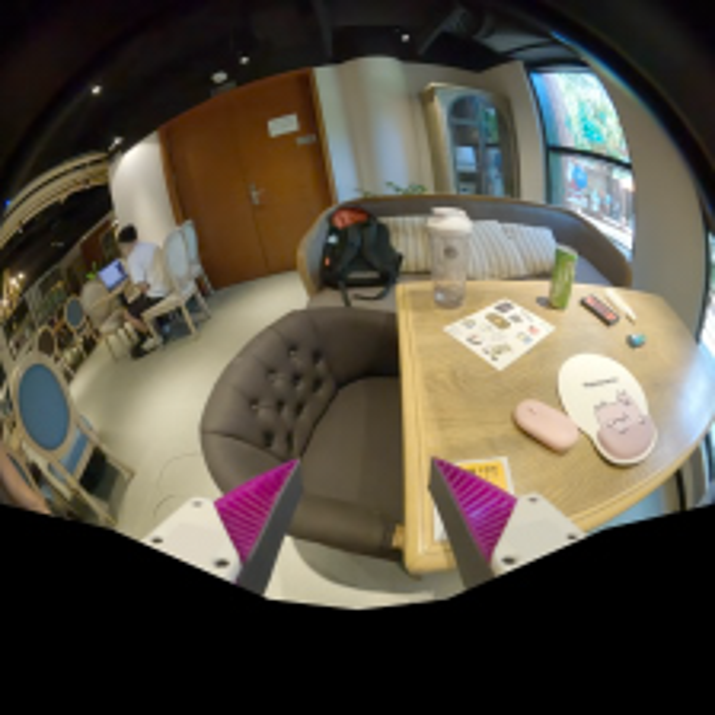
Input: Depth estimate for the printed sheet located at (499,330), please.
Output: The printed sheet located at (499,330) has a depth from the camera of 504 mm.
Input: Work out how far the small pink mouse located at (547,419) is from the camera's viewpoint.
Output: The distance between the camera and the small pink mouse located at (547,419) comes out to 310 mm.
Input: How far is the bag located at (359,250) from where the picture was taken?
Output: From the lens, the bag located at (359,250) is about 1282 mm away.
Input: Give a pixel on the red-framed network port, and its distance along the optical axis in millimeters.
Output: I can't tell, because I don't see any red-framed network port.
Input: Does this frame include the person?
Output: yep
